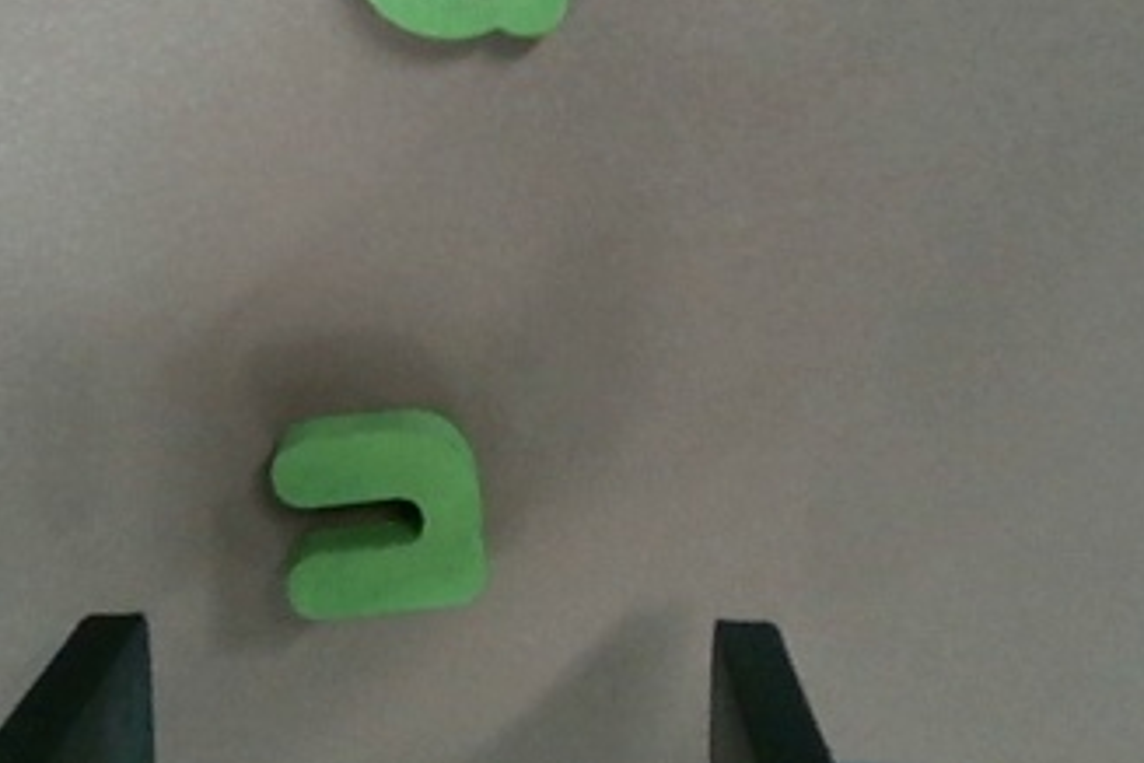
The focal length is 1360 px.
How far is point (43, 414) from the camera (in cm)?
16.3
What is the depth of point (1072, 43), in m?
0.165
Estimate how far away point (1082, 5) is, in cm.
16.4
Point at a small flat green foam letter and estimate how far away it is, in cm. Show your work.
Location: (446, 516)
Endpoints: (367, 414), (388, 613)
Size in pixels = sqrt((388 - 367)^2 + (613 - 414)^2) = 200 px
Physical size: about 2.4 cm
Depth = focal length * physical size / size in pixels = 1360 * 2.4 / 200 = 16.3 cm
